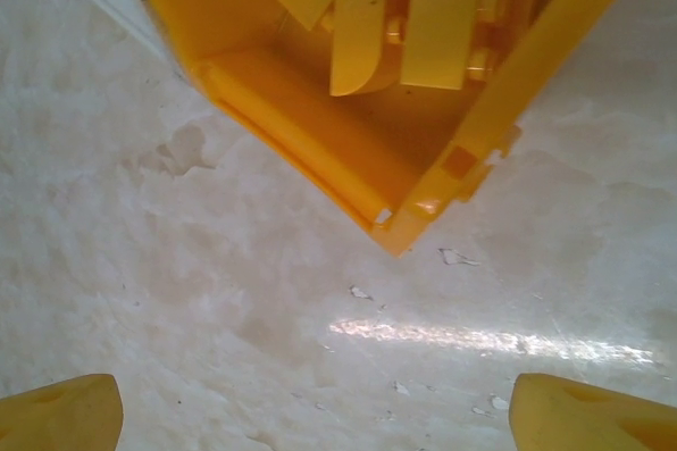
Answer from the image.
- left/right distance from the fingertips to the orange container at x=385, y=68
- right: 26 millimetres
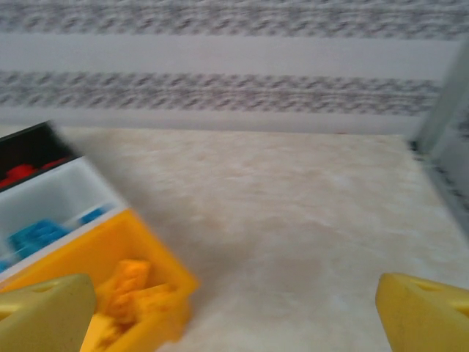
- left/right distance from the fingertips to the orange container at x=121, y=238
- left: 122 millimetres
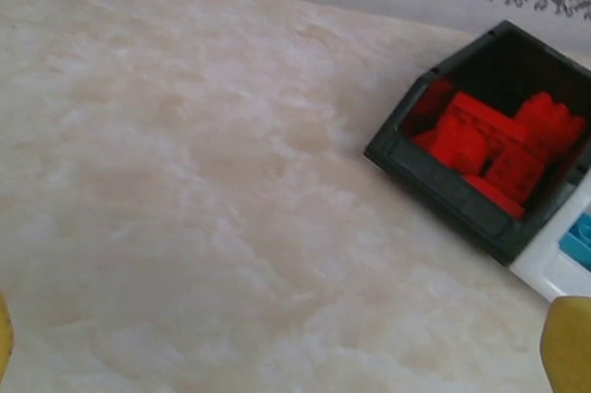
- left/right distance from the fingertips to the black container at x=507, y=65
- right: 196 millimetres
